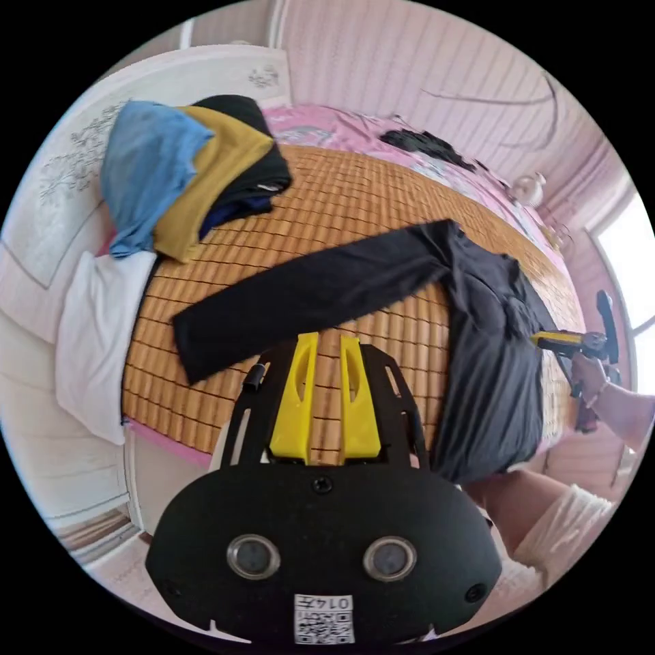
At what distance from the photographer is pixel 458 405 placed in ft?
1.038

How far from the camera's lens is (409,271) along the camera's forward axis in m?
0.390

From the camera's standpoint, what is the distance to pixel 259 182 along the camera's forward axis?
318 mm

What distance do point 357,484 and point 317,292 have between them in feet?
1.079

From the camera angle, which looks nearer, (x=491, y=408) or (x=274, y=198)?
(x=491, y=408)

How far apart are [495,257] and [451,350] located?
0.492 meters

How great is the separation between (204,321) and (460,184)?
1.267 m

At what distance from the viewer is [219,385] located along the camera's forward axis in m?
0.285

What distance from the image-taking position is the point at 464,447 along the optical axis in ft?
0.958

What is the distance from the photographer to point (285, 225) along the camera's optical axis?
40.8 cm

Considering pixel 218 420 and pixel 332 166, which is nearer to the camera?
pixel 218 420

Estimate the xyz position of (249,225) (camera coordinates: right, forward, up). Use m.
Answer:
(-0.194, 0.398, 0.263)

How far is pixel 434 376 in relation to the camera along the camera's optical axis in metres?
0.334

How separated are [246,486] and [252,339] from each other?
0.291 metres

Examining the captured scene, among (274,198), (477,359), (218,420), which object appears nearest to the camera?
(218,420)

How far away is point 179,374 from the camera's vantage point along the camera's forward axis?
0.280 meters

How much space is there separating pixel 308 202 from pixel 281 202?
0.235 feet

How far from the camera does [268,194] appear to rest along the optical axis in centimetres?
36.0

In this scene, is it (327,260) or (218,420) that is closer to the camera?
(218,420)

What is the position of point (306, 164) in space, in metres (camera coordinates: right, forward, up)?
(-0.085, 0.525, 0.611)

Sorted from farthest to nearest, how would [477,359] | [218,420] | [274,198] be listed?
[274,198], [477,359], [218,420]

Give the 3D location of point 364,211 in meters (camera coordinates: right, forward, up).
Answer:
(0.095, 0.453, 0.331)

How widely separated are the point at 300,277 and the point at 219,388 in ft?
0.816
